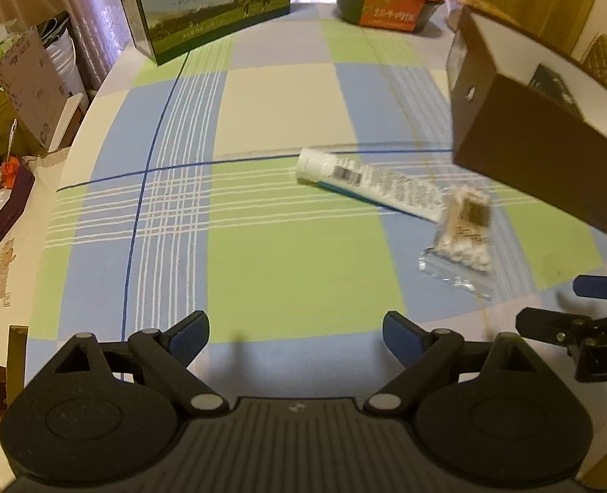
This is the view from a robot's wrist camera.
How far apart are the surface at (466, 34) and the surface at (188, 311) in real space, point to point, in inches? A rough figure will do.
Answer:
17 inches
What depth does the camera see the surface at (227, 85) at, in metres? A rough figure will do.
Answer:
0.33 metres
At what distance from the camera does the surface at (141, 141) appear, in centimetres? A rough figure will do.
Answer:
29 centimetres
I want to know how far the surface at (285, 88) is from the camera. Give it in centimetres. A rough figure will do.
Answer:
33 centimetres
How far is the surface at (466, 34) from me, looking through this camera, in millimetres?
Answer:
270 millimetres
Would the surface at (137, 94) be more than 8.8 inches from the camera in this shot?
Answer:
yes
